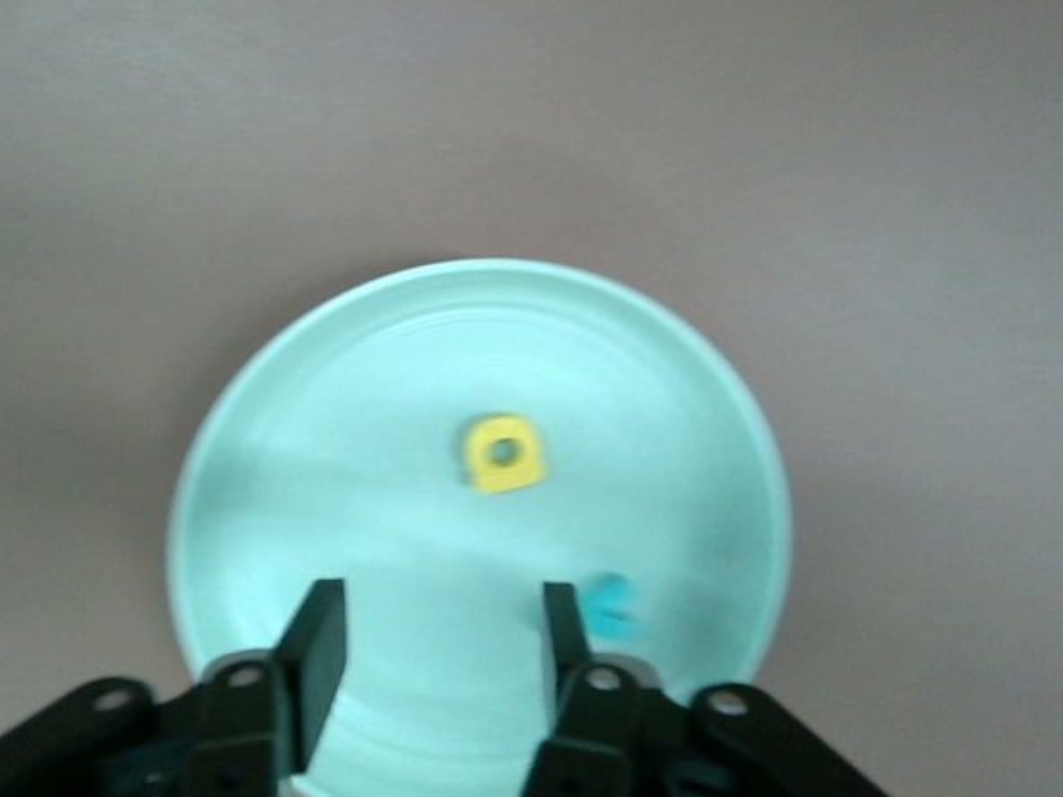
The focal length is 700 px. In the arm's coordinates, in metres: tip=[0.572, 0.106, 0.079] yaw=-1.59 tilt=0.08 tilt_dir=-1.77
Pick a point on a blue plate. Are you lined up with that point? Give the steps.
Blue plate: at (322, 472)
Where the gripper would land: (442, 511)
Gap right in the image ~ -0.040 m
Gap up in the image ~ 0.015 m
Image right, in the arm's axes = (cos(yaw), sin(yaw)) = (cos(-1.59), sin(-1.59)) = (-0.019, -1.000)
Image up, in the arm's axes = (-sin(yaw), cos(yaw)) = (1.000, -0.019)
Move = gap right * image right + gap up * image up = -0.040 * (-0.019, -1.000) + 0.015 * (1.000, -0.019) = (0.016, 0.040) m
New position = tip + move = (0.572, 0.106) + (0.016, 0.040) = (0.588, 0.146) m
Distance to move = sqrt(0.016**2 + 0.040**2) = 0.043 m
Lined up (within 0.02 m)? 0.043 >= 0.02, so no
